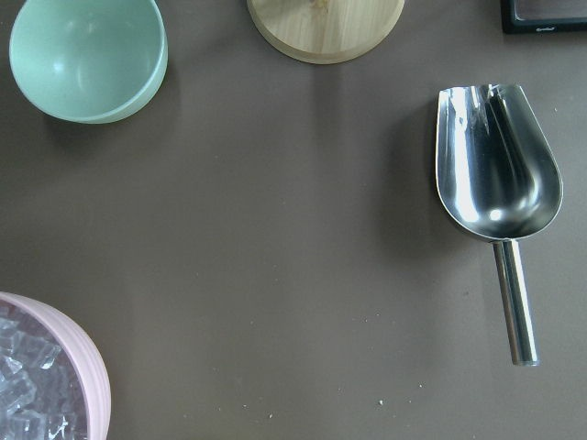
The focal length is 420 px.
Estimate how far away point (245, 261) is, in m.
0.39
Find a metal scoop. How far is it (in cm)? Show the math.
Pixel: (500, 188)
Endpoints: (474, 234), (563, 194)
Size in pixels = sqrt((563 - 474)^2 + (234 - 194)^2) = 98 px
True size ≈ 7.5 cm
Distance from the camera = focal length * true size / size in pixels = 420 * 7.5 / 98 = 32.1 cm
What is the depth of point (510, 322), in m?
0.32
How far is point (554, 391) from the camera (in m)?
0.36
